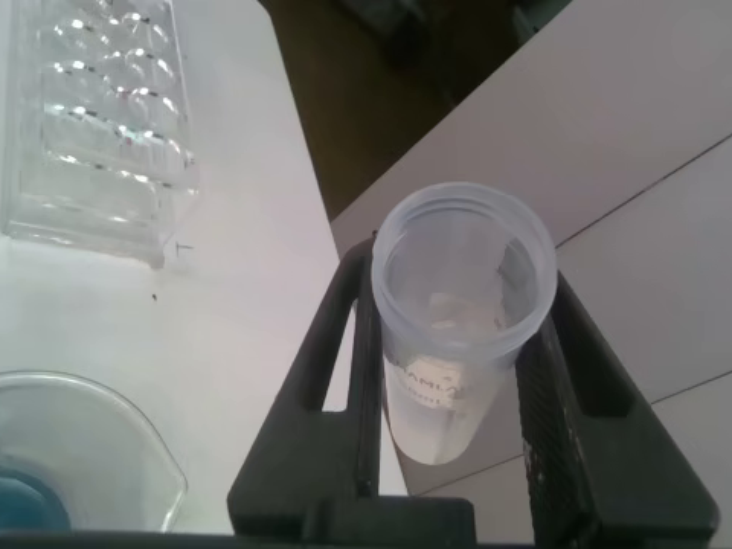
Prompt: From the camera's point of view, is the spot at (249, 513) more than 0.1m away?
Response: No

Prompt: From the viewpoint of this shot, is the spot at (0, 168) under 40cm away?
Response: Yes

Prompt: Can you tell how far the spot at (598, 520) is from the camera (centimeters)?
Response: It's roughly 6.1cm from the lens.

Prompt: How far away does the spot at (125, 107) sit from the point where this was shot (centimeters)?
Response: Roughly 29.0cm from the viewpoint.

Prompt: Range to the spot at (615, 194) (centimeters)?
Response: Maybe 103.7cm.

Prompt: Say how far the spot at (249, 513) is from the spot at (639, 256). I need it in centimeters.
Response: About 109.8cm apart.

